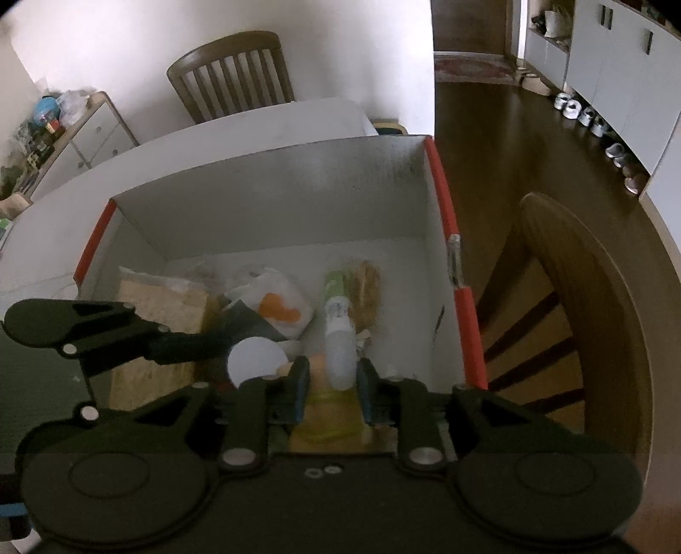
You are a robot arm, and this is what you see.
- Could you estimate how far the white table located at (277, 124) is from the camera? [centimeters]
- About 41.7 cm from the camera.
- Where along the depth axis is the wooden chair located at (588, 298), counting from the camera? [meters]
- Estimated at 0.209 m.
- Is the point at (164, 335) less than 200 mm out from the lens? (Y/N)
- Y
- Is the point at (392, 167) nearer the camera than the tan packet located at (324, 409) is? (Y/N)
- N
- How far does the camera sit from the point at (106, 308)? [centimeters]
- About 14.6 cm from the camera.
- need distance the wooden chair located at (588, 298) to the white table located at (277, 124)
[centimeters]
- Around 44.6 cm, point to point.
